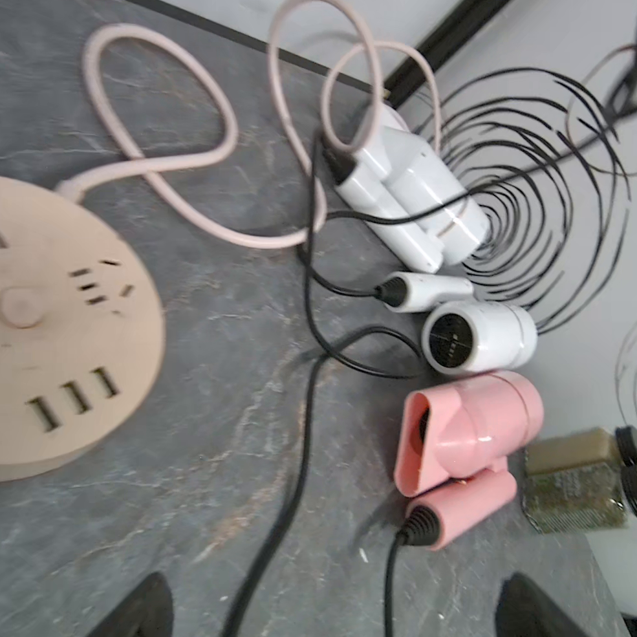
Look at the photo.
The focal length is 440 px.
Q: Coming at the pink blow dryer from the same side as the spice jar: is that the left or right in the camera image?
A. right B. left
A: A
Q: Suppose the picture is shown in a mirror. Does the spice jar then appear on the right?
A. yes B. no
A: B
